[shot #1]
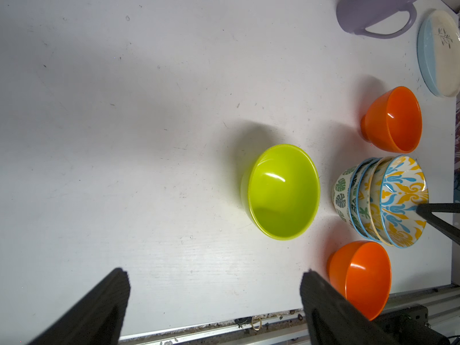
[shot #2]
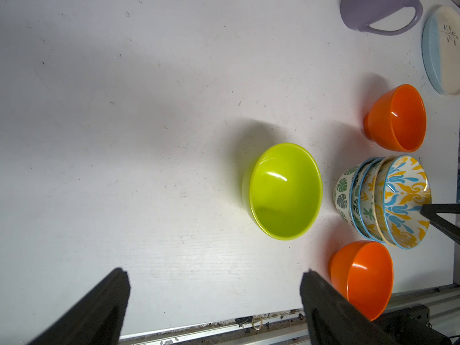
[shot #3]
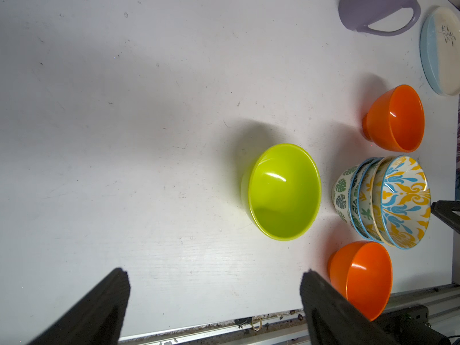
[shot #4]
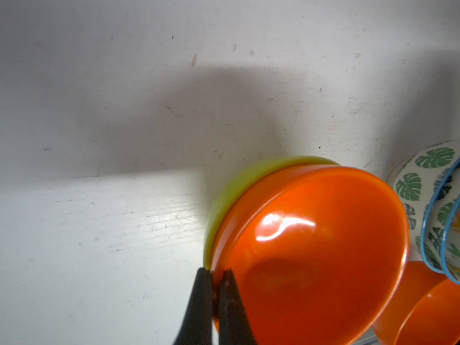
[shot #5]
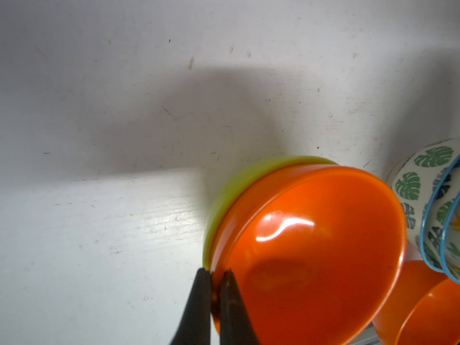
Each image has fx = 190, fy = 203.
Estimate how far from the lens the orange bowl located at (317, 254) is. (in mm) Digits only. 141
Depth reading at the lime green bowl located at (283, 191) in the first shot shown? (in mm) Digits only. 291
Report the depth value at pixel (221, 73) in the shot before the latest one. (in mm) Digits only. 135
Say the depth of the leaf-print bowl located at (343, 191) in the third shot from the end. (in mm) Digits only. 313
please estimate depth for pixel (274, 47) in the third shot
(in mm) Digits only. 306
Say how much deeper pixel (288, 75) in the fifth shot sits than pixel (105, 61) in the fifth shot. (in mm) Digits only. 37
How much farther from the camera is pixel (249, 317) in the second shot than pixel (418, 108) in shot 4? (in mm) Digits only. 97
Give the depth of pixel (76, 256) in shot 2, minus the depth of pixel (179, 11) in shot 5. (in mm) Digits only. 77
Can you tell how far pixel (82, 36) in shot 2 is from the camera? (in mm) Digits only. 196
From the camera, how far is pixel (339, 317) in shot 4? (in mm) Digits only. 125
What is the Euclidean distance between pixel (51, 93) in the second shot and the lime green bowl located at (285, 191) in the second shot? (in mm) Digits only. 300
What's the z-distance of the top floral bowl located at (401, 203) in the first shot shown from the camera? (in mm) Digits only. 324
